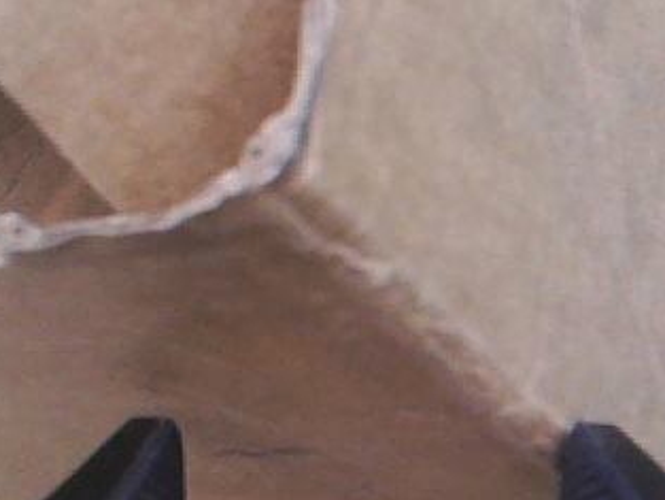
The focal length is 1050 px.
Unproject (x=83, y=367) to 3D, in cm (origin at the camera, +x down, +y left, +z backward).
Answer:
(1.3, 2.8, -12.2)

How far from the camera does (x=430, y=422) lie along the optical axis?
115mm

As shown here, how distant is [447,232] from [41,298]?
0.041 metres

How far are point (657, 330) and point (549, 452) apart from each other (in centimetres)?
4.1

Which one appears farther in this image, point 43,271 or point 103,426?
point 103,426

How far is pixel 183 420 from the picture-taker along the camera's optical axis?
0.130 meters

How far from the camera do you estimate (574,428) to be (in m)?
0.116

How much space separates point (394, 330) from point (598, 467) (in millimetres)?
27

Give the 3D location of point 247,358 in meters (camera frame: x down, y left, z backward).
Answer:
(0.011, 0.009, -0.110)

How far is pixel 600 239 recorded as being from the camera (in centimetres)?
13.4

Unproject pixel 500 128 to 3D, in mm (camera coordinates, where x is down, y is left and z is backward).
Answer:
(-13, -18, -112)

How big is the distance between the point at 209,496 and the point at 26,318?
5.4 centimetres

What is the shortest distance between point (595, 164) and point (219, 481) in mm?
67

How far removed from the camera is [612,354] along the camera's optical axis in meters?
0.136

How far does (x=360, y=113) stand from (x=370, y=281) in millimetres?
15

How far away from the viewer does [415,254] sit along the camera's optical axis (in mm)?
96

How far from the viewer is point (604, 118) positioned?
0.137 meters

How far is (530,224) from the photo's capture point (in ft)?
0.384

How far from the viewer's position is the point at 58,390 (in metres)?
0.131

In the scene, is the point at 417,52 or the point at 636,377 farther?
the point at 636,377
